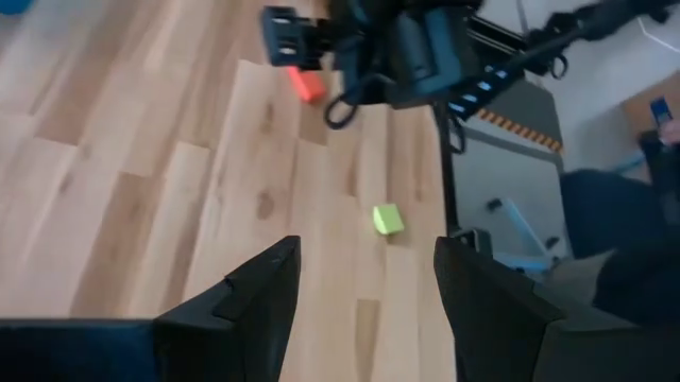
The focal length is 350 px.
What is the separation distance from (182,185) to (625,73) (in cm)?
343.2

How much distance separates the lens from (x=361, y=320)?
38.8 centimetres

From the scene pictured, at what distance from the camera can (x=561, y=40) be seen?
0.64 m

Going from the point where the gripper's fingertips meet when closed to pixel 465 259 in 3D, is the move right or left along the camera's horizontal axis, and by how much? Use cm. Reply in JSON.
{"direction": "right", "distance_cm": 2.1}

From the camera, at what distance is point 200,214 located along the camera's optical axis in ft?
1.20

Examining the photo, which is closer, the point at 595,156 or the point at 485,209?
the point at 485,209

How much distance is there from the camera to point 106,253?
1.053ft

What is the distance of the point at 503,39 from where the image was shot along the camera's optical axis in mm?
682

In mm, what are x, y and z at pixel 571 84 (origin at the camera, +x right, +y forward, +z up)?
(1689, 2518, 814)

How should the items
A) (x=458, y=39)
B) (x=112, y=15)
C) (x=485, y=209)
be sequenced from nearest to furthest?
(x=458, y=39), (x=112, y=15), (x=485, y=209)

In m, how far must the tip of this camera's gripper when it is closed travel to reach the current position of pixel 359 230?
0.32

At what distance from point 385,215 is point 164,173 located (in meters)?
0.26

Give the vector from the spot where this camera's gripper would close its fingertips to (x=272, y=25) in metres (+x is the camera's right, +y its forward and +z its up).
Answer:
(-0.073, 0.197, 0.170)

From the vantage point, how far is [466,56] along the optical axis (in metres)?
0.28

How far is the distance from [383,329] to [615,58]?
11.179 ft

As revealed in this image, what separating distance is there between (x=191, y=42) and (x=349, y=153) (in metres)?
0.25

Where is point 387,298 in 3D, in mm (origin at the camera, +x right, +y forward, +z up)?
(53, 409, -124)

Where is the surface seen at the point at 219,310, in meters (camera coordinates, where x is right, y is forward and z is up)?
(-0.022, 0.062, -0.021)

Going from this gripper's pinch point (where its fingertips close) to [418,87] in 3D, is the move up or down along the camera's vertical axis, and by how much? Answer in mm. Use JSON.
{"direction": "up", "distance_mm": 110}

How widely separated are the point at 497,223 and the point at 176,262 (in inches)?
65.04

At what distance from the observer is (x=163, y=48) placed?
0.42 meters

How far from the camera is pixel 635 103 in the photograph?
250.2 centimetres

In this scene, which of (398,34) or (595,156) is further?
(595,156)

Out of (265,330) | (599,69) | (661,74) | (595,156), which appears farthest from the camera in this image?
(599,69)

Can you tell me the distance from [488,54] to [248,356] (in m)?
0.75

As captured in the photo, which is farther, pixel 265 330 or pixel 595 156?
pixel 595 156

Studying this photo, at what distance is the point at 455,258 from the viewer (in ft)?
0.30
